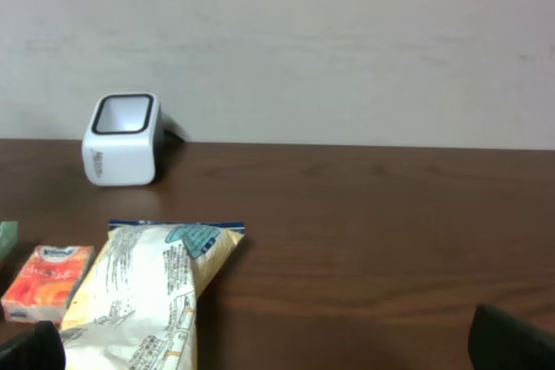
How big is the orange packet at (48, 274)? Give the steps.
Physical size ≈ 7.1 cm
Opposite edges: (25, 321), (62, 247)
Size in the image = √((62 − 25)² + (321 − 247)²) = 83 px
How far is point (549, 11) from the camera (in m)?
0.476
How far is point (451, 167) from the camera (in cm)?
52.6
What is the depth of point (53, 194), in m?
0.489
